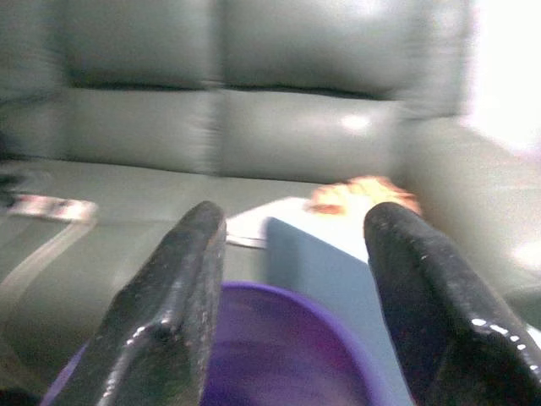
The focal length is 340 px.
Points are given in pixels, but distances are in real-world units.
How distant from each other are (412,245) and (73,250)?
0.757 m

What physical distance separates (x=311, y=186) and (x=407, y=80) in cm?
36.9

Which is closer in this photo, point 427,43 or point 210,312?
point 210,312

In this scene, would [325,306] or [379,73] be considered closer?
[325,306]

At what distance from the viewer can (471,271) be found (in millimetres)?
66

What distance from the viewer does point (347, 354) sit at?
0.319 metres

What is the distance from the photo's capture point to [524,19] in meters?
0.991

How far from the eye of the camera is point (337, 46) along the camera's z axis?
2.791ft

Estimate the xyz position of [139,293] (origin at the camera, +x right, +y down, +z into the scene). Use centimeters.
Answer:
(-2.3, 1.7, 6.0)

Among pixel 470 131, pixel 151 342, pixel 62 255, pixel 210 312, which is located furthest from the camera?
pixel 470 131

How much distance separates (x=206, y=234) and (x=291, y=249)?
349mm

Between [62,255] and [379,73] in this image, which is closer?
[62,255]

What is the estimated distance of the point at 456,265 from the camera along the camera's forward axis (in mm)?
65

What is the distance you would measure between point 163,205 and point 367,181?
1.633 ft

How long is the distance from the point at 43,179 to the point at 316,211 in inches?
28.23

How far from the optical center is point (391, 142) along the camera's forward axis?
35.12 inches

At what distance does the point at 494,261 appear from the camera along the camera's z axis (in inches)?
20.35

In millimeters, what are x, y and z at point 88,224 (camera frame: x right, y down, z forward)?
(-409, 55, 763)

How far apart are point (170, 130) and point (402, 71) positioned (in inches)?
25.27

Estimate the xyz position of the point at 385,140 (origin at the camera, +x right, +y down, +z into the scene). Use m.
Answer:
(0.297, -0.153, 0.888)

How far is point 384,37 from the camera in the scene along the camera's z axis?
2.760 feet

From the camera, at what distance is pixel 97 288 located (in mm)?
627

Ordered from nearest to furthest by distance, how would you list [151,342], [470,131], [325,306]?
1. [151,342]
2. [325,306]
3. [470,131]
